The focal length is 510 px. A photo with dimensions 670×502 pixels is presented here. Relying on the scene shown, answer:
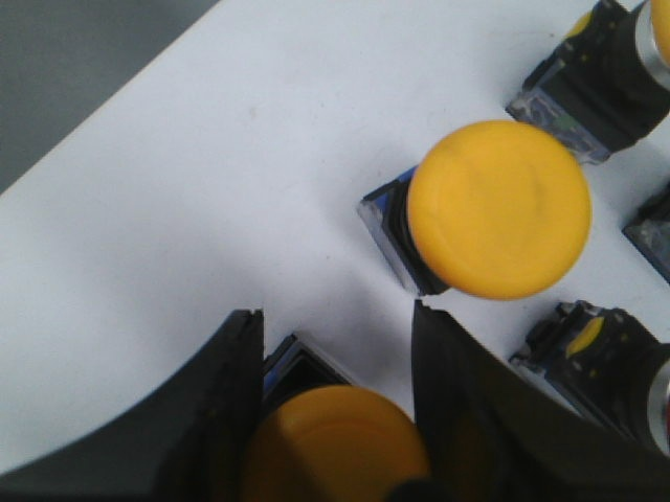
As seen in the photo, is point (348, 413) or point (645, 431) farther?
point (645, 431)

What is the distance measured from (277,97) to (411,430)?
0.119 metres

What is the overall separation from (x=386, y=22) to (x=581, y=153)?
0.080 meters

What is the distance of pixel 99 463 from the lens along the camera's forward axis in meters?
0.062

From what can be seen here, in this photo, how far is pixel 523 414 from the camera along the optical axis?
0.253 feet

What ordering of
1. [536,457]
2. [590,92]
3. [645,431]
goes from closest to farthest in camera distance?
[536,457]
[645,431]
[590,92]

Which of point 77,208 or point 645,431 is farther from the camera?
point 77,208

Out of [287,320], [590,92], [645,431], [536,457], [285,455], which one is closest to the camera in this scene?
[536,457]

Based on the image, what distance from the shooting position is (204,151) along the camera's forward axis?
0.565 feet

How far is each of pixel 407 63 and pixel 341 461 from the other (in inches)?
5.38

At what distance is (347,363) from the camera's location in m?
0.172

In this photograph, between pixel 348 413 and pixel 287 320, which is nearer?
pixel 348 413

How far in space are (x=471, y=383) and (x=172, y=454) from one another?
5.0cm

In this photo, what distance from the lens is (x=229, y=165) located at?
17.3 centimetres

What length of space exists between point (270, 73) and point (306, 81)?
1.2 cm

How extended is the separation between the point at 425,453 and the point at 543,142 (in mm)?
67

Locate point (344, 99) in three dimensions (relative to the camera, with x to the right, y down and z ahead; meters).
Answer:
(0.003, -0.045, 0.179)

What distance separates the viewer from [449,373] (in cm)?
10.0

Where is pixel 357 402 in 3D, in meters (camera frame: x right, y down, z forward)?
(0.004, 0.033, 0.096)

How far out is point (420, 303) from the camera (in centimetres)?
13.4

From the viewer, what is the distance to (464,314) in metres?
0.177

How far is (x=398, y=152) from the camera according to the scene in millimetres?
179

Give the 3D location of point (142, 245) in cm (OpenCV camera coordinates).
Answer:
(-6.3, 0.6, 16.8)
